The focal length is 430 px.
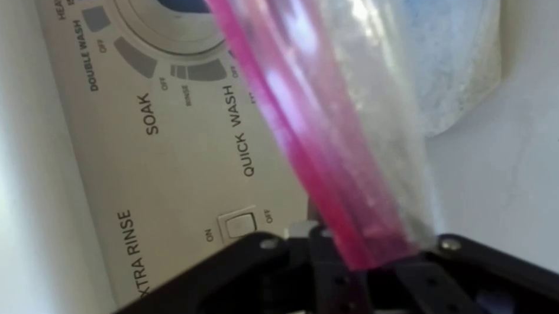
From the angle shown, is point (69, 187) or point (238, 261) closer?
point (238, 261)

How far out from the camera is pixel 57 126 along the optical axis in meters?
0.176

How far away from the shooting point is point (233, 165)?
0.717ft

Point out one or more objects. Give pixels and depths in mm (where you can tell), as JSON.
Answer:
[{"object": "large knob", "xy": [162, 6], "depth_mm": 202}, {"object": "bag", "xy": [369, 72]}]

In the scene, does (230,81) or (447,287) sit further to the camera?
(230,81)

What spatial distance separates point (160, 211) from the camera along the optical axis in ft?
0.661

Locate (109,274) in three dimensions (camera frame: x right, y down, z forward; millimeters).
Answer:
(-77, 53, 190)

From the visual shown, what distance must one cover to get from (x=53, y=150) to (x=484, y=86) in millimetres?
206

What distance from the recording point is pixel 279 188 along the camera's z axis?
23.0 cm

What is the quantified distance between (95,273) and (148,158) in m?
0.057

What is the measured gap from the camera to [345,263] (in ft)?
0.345

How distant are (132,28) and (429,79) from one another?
14.6 cm

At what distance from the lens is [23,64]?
17.0 centimetres

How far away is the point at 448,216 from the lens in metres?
0.264

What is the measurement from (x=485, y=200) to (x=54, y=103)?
0.228 metres

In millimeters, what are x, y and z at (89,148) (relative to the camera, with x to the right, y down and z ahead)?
(-86, -4, 190)

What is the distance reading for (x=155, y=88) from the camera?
20.5 centimetres

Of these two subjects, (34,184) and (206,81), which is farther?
(206,81)
